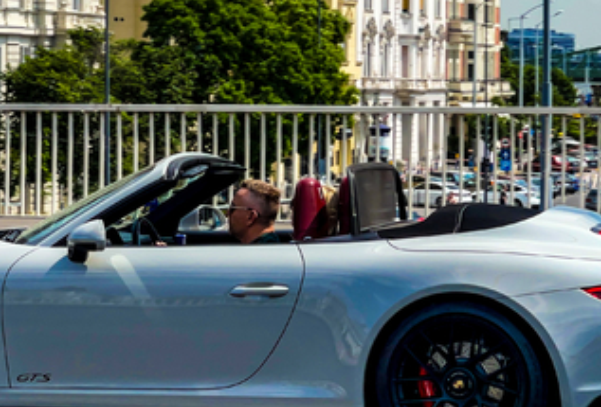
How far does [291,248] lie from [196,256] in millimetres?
378

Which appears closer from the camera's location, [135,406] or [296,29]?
[135,406]

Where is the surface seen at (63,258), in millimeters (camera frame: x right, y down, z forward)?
(-950, 221, 7001)

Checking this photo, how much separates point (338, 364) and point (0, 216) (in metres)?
11.2

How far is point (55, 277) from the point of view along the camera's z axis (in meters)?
6.95

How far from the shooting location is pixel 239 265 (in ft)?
22.6

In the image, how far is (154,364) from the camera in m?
6.88

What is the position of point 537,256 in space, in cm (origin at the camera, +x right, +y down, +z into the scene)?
(91, 20, 681)

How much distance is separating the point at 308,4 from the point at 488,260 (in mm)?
69697

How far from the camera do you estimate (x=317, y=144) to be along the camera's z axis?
16.4 metres

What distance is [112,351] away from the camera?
22.7 ft

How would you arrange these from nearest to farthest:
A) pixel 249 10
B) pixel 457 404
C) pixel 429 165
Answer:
1. pixel 457 404
2. pixel 429 165
3. pixel 249 10

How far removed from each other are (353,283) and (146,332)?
83cm

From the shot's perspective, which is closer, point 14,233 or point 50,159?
point 14,233

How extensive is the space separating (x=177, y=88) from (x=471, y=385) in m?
60.0

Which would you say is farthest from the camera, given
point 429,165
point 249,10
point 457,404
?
point 249,10

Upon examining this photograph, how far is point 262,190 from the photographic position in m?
7.53

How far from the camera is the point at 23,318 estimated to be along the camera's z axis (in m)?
6.92

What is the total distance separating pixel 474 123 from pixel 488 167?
1.34ft

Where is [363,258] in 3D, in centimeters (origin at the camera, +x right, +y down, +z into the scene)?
(24, 21, 687)

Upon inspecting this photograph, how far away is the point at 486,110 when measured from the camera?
1564cm

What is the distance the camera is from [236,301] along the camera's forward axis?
683cm

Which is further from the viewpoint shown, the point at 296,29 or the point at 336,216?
the point at 296,29
